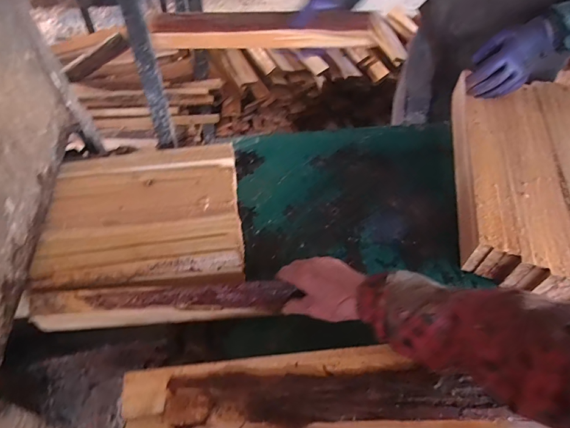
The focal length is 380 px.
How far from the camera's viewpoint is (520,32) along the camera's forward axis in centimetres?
70.6

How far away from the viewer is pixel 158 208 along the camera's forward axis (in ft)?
1.804

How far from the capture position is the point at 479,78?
77.5cm

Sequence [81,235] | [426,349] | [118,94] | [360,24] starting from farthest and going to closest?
[118,94] > [360,24] > [81,235] > [426,349]

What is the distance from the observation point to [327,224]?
2.197ft

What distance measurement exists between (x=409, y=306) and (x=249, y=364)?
0.197 m

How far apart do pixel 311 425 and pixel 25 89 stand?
544 mm

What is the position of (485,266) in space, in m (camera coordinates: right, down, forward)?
(0.314, 0.082, 0.593)

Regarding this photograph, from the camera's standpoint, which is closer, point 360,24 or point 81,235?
point 81,235

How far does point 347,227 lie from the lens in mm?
665

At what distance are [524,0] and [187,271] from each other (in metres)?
0.775

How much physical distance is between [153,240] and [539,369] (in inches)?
17.92

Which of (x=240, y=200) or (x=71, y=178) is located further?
(x=240, y=200)

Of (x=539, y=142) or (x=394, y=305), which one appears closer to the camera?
(x=394, y=305)

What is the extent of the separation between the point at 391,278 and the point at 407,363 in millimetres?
102

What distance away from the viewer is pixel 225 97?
1.404 metres

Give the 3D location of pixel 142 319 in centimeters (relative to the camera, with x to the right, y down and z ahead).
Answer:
(-19.0, 14.1, 50.5)

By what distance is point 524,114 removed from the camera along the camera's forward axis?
0.760m

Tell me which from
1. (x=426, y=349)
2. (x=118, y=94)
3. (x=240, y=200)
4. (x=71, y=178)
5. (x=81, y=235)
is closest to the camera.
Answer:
(x=426, y=349)

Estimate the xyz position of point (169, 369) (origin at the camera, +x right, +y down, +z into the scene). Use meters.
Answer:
(-0.136, 0.184, 0.446)

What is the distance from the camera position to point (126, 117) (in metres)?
1.185

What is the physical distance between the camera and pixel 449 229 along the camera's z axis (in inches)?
26.23

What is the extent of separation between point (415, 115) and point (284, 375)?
86.6 cm
